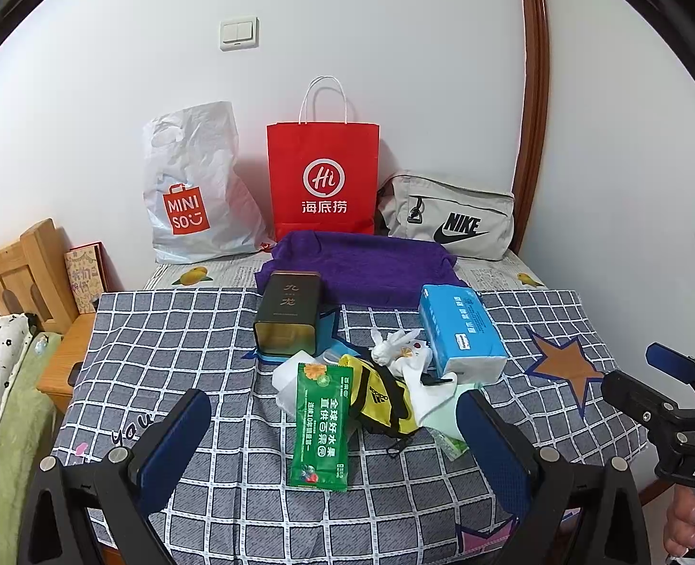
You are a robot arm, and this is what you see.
how far away is the surface at column 374, row 463 from the camera in this shot -> Approx. 26.2 centimetres.
Camera-to-surface at column 124, row 181 range? -> Approx. 58.4 centimetres.
What's the distance between the surface at column 269, row 279 and the surface at column 115, row 202? -> Approx. 59.2 centimetres.
Which one is closer to the lens, the surface at column 484, row 412 or the surface at column 155, row 452, in this image? -> The surface at column 155, row 452.
What is the distance between the camera and the surface at column 115, row 202? -> Approx. 60.3 centimetres.
How far off is the surface at column 269, row 279 from whoever took this picture? -> Approx. 42.8 centimetres.
